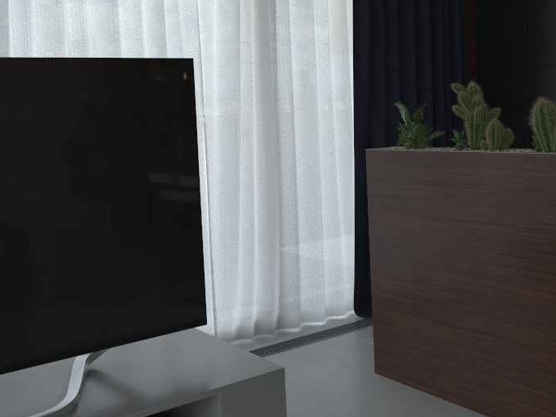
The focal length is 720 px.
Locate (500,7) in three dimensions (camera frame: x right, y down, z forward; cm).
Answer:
(131, -118, 417)

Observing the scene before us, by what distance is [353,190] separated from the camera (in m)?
3.95

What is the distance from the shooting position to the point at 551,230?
238cm

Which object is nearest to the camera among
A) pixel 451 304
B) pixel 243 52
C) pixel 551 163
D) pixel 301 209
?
pixel 551 163

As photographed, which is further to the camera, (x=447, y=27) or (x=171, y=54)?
(x=447, y=27)

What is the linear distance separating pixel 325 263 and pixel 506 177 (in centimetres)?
161

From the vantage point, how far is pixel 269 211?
3.65m

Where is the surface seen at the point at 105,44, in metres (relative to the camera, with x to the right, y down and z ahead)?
(-0.75, -0.71, 3.06)

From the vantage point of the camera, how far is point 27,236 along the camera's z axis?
1.62 metres

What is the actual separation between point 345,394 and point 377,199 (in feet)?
2.61

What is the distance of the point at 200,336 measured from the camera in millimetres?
2113

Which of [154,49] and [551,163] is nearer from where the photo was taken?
[551,163]

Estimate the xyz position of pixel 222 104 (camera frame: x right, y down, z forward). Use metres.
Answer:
(-0.27, -0.51, 3.47)

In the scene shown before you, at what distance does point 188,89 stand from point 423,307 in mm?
1494

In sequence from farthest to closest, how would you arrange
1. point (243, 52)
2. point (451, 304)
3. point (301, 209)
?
point (301, 209), point (243, 52), point (451, 304)

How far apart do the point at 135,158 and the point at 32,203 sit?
0.89 feet

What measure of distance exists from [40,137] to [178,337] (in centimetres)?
76

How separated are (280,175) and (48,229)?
2.14m

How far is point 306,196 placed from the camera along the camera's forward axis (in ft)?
12.5

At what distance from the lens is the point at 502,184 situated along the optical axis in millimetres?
2505

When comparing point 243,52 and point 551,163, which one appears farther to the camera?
point 243,52

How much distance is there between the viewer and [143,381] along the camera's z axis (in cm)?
178

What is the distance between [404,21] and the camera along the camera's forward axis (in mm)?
4056
